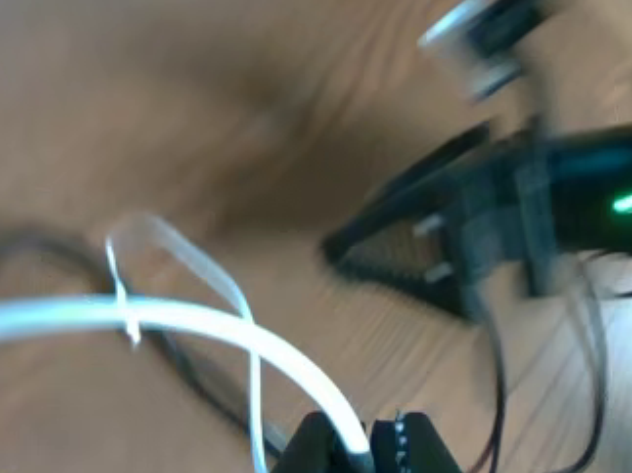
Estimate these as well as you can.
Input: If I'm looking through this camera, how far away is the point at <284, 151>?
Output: 473 mm.
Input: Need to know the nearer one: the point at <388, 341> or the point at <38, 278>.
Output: The point at <38, 278>.
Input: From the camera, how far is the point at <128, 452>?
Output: 337 mm.
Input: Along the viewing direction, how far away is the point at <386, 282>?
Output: 285 mm.
